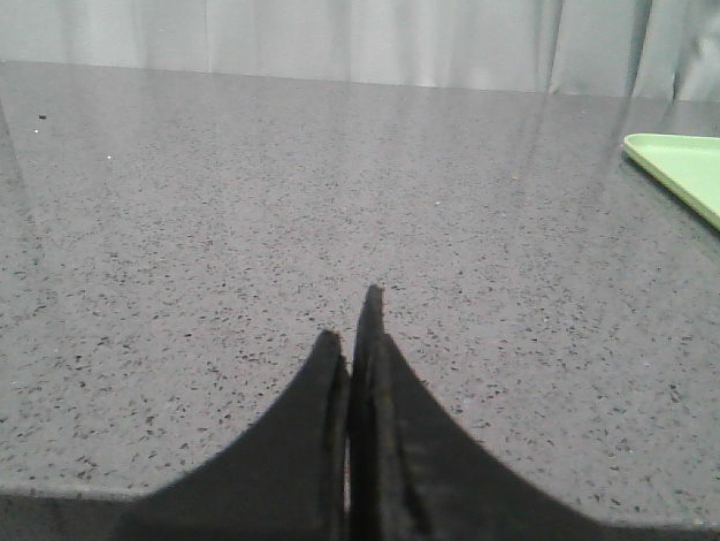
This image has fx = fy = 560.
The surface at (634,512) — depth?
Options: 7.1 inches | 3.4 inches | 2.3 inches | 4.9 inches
7.1 inches
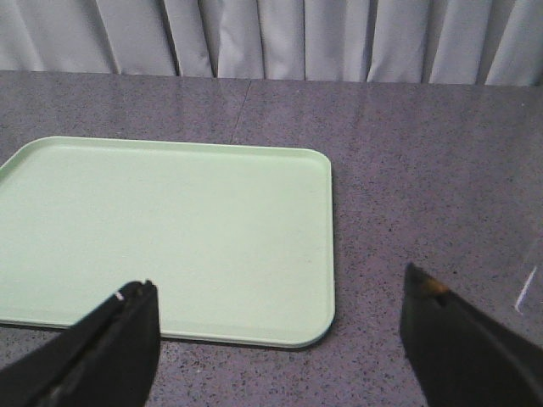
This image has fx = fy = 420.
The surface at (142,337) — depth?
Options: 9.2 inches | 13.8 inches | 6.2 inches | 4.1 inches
4.1 inches
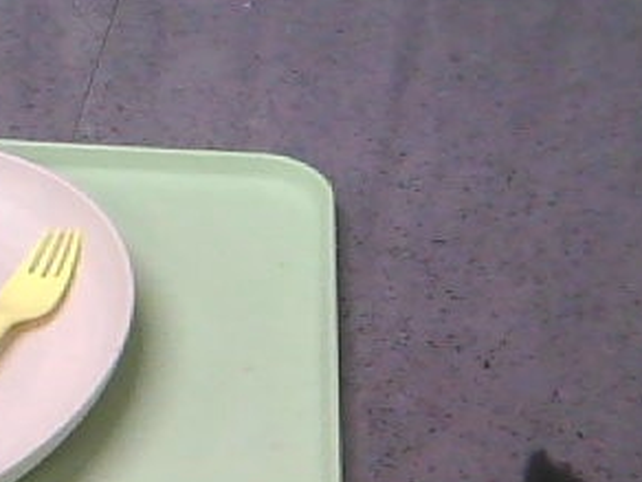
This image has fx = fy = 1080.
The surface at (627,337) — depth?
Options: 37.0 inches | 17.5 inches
17.5 inches
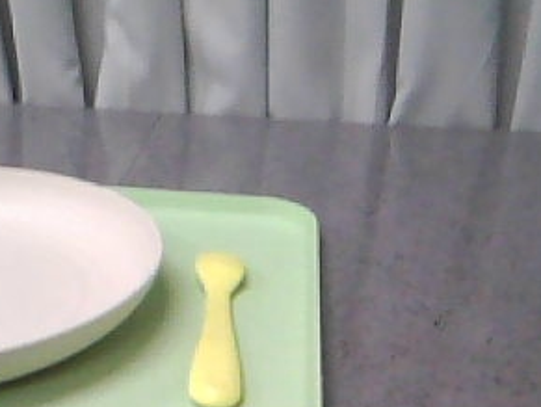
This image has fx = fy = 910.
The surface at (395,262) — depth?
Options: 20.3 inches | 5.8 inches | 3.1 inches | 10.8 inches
20.3 inches
